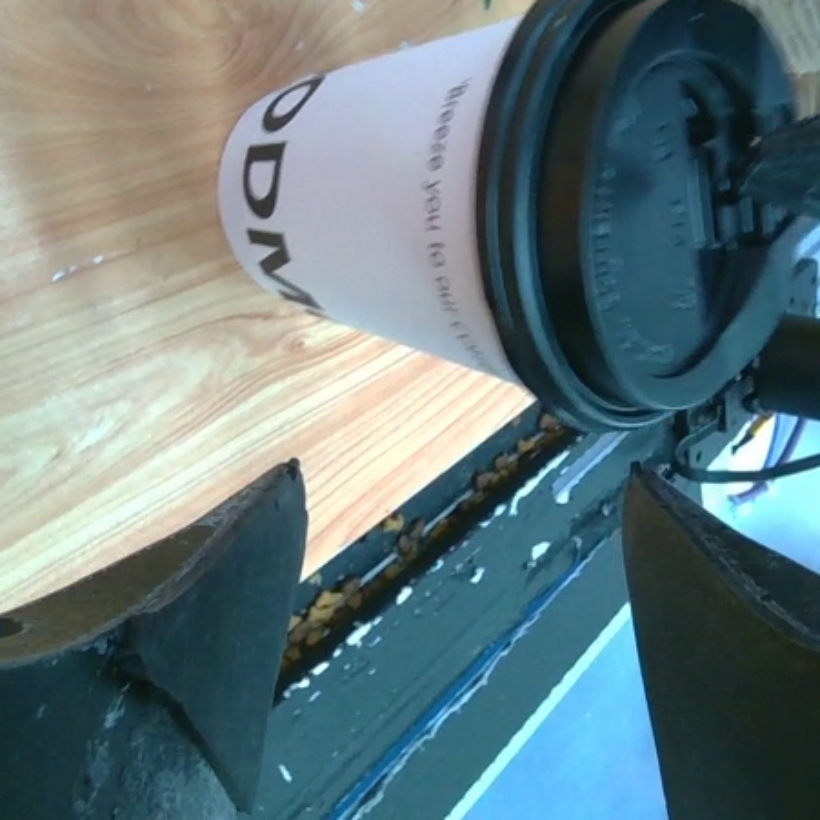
Prompt: If a vertical line swept across the image from left to right, which would it hit last: the cup or the black lid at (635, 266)?
A. the black lid
B. the cup
Response: A. the black lid

Prompt: Along the image's horizontal, which way should someone push the cup to move it toward the black lid, left or right?
A. right
B. left
Response: A. right

